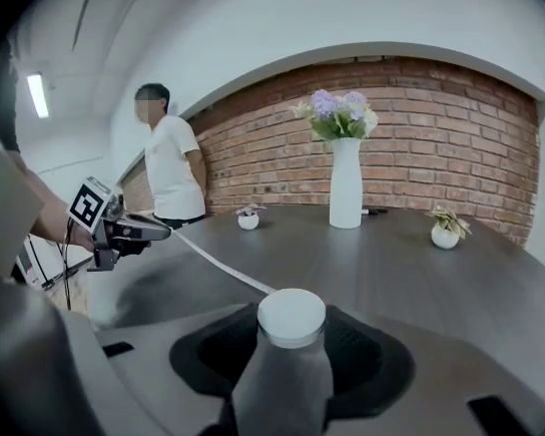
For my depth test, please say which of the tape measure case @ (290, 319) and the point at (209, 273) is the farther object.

the point at (209, 273)

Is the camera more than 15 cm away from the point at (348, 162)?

yes

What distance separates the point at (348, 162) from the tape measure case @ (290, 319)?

around 38.0 cm

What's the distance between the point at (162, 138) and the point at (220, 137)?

around 35.3 cm

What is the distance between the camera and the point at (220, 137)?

around 90.7 cm

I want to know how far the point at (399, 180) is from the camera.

around 49.2 cm

